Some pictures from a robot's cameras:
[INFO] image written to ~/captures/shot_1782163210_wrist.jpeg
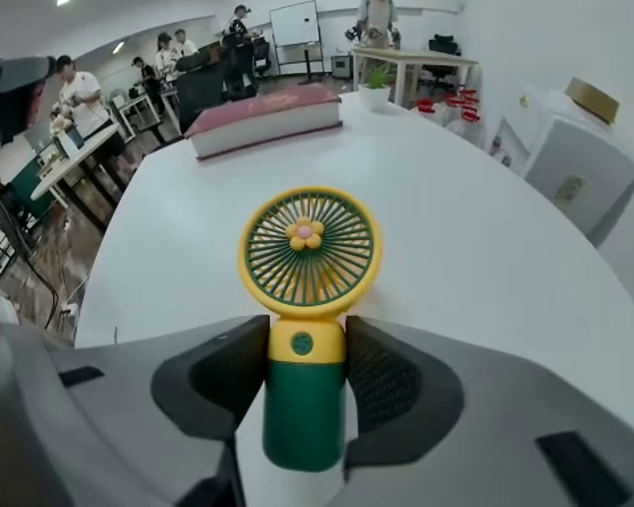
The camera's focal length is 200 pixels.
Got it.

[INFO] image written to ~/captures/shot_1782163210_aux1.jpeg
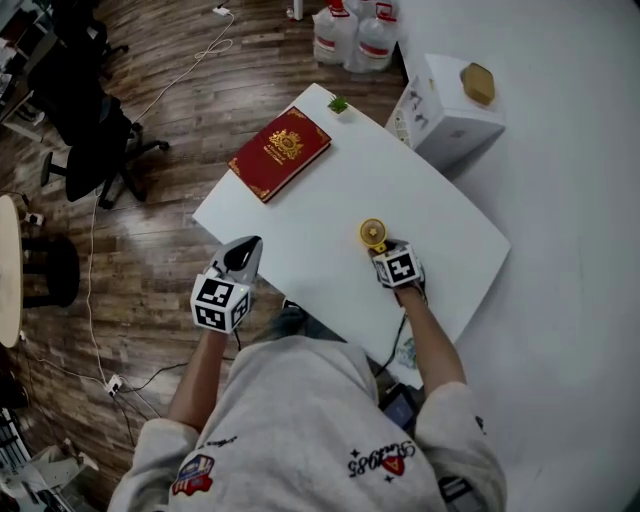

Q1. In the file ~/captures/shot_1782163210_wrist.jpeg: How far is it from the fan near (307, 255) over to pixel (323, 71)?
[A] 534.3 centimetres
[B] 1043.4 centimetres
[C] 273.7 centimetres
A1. A

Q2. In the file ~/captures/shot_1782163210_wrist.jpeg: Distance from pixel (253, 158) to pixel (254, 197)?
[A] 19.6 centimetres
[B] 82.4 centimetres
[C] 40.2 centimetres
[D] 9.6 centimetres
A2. D

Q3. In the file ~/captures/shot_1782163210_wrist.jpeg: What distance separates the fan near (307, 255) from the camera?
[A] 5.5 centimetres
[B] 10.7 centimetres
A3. B

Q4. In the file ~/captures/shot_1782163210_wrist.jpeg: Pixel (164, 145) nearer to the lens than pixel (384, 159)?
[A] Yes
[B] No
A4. B

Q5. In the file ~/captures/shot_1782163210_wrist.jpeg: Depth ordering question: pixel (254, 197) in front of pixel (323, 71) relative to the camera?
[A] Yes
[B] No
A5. A

